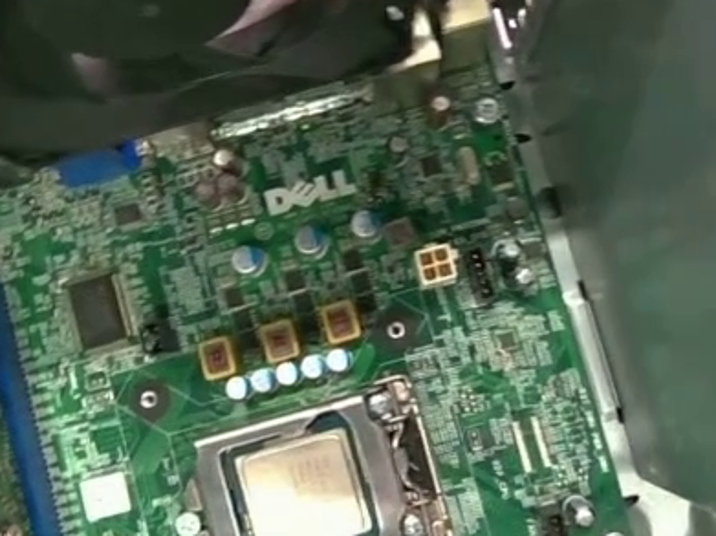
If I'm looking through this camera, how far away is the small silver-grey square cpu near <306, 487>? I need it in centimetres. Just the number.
19.9

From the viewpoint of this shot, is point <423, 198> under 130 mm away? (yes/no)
no

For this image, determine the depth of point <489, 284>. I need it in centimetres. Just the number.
20.5

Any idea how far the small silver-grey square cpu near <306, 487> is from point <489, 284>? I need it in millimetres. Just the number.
77

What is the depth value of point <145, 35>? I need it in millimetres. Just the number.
131

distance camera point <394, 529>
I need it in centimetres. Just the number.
19.9

